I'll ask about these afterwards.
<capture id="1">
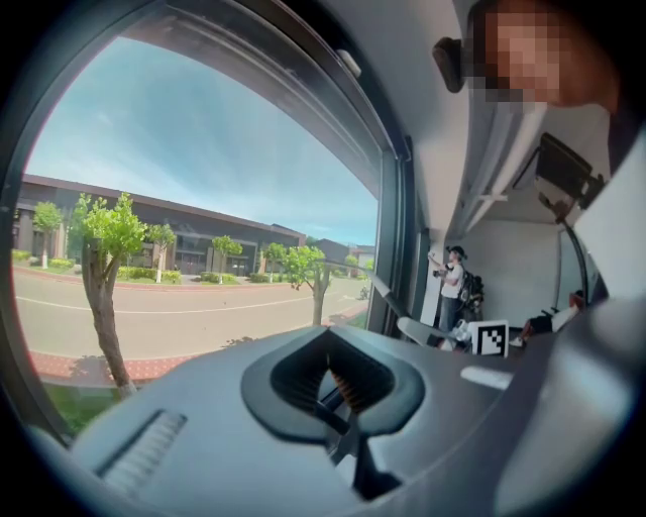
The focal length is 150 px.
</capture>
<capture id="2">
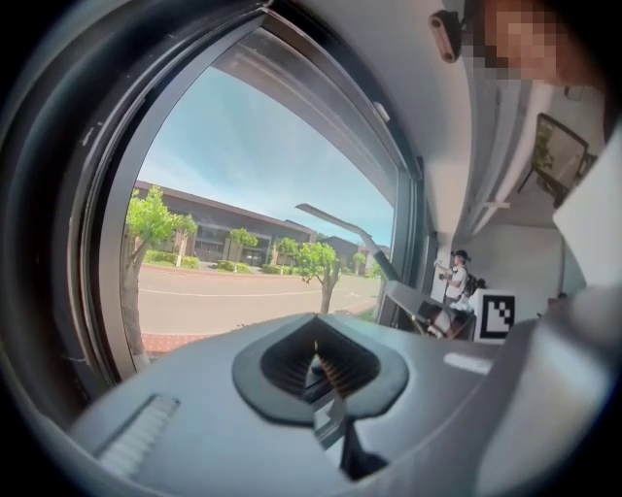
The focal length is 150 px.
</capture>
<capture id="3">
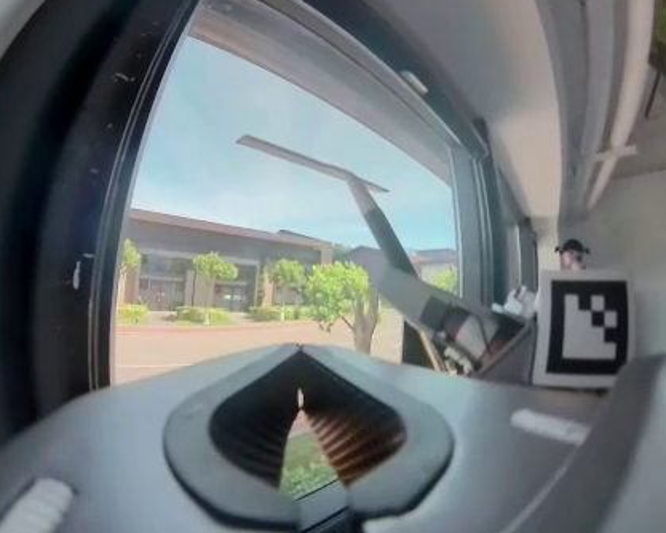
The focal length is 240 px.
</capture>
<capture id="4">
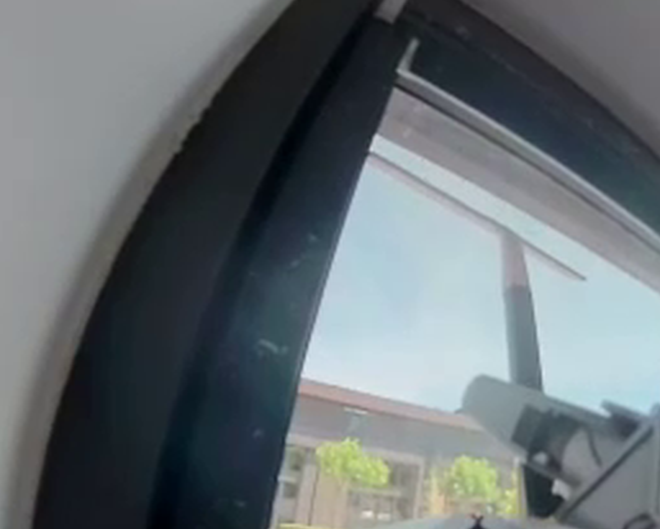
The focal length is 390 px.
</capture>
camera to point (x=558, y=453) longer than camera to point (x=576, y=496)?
yes
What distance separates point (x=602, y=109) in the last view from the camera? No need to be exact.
12 inches
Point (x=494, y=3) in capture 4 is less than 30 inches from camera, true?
yes
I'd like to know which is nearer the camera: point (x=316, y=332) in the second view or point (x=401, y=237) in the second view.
point (x=316, y=332) in the second view
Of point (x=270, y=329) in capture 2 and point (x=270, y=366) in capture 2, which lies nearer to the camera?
point (x=270, y=366) in capture 2
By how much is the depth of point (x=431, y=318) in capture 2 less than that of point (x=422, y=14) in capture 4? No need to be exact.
5 inches
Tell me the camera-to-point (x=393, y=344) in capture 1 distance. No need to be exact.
3 inches
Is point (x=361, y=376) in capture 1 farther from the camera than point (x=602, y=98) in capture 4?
no
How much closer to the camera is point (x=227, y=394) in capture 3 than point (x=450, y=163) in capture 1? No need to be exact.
18 inches
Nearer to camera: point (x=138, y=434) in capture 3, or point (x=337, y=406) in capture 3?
point (x=138, y=434) in capture 3
